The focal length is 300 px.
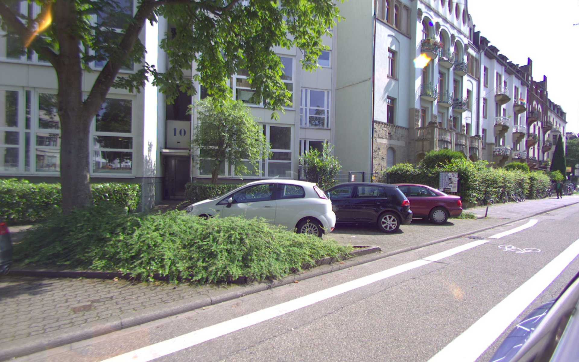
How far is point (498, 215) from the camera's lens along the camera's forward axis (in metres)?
13.2

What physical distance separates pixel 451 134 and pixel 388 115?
19.5 ft

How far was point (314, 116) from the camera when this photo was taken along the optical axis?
2618 cm

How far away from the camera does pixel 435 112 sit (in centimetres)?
2535

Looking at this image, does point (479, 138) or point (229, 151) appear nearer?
point (229, 151)

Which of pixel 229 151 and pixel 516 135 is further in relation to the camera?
pixel 516 135

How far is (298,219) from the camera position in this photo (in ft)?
23.1

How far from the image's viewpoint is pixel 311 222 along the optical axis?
6.99 meters

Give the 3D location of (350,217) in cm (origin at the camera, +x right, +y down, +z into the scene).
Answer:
(197, 115, 904)

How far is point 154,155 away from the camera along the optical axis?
43.0 feet

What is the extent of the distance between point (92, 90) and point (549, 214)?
1936cm

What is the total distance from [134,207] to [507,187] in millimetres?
21785

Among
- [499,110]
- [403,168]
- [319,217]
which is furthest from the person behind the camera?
[499,110]

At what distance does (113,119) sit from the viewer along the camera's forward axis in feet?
53.8

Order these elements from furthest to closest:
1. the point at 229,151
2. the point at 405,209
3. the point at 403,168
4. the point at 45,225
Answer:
the point at 403,168
the point at 229,151
the point at 405,209
the point at 45,225

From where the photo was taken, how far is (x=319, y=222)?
23.0 feet

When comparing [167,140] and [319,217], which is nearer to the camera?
[319,217]

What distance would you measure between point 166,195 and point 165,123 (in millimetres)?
3657

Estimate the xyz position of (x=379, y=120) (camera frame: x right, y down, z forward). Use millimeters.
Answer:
(6627, -3844, 21062)

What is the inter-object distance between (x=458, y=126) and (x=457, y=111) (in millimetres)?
1485

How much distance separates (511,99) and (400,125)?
24.4 meters

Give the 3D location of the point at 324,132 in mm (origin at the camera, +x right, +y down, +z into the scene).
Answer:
(2979, -3298, 22637)

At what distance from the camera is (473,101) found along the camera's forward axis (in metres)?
32.0
